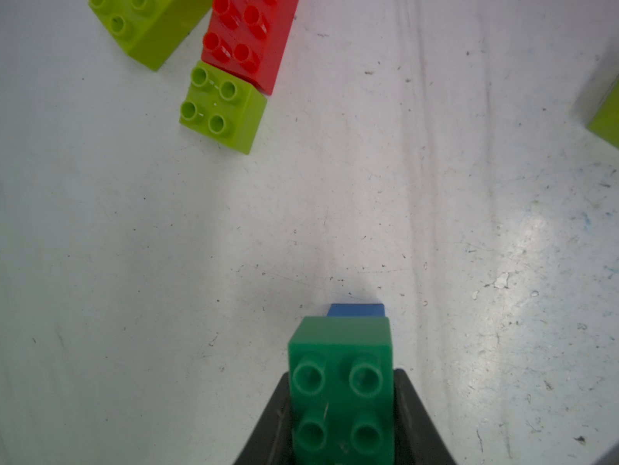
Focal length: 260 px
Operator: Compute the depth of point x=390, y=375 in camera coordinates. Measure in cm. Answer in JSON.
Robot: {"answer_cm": 6.8}
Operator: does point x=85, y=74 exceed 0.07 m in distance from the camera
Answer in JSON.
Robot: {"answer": true}
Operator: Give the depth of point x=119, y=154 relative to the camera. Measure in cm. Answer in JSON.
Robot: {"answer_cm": 14.6}
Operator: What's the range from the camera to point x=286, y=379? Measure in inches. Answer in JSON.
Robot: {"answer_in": 3.5}
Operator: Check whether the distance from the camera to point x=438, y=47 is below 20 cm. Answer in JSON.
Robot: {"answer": true}
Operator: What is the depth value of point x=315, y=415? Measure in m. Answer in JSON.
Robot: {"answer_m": 0.070}
